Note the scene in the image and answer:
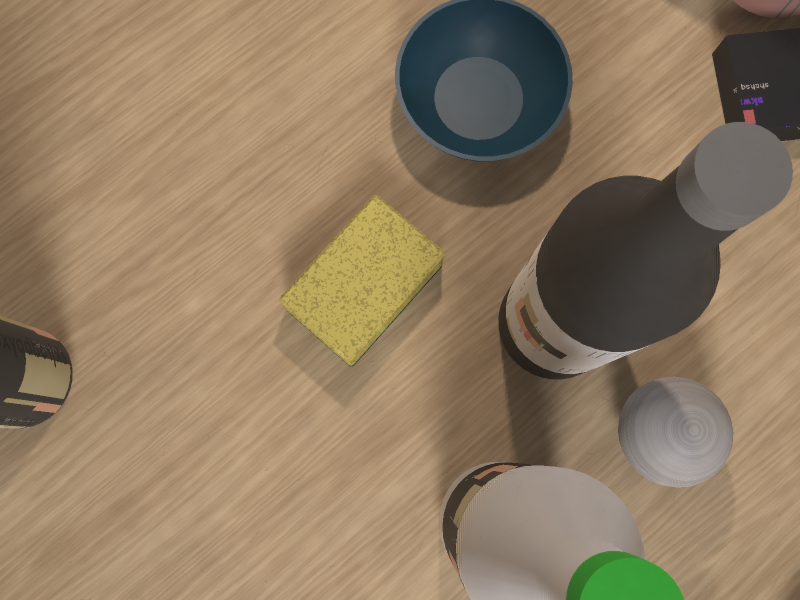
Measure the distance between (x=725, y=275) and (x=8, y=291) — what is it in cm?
48.3

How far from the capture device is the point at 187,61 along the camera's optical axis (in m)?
0.58

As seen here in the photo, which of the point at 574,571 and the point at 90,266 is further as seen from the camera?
the point at 90,266

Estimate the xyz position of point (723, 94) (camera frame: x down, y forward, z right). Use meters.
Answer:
(-0.143, 0.568, 0.226)

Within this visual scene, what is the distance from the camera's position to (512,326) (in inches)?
19.20

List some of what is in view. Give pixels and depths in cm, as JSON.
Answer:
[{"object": "bottle", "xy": [639, 254], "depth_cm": 31.1}, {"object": "sponge", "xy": [363, 280], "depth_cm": 51.3}]

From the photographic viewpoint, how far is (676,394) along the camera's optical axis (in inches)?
18.78

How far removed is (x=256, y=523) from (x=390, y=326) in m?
0.15

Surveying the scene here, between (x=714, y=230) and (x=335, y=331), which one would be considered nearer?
(x=714, y=230)

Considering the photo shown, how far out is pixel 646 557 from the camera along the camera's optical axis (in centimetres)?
51.6

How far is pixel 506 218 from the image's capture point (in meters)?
0.56

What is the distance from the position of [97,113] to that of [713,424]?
45.3cm

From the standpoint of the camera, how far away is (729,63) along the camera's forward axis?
55.4 centimetres

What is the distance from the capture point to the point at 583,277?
1.120 feet

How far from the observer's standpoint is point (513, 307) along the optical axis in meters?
0.47

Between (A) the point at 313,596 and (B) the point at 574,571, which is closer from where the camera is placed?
(B) the point at 574,571

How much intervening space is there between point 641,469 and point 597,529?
0.677ft

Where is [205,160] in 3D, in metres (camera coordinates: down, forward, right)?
(-0.097, 0.564, -0.135)
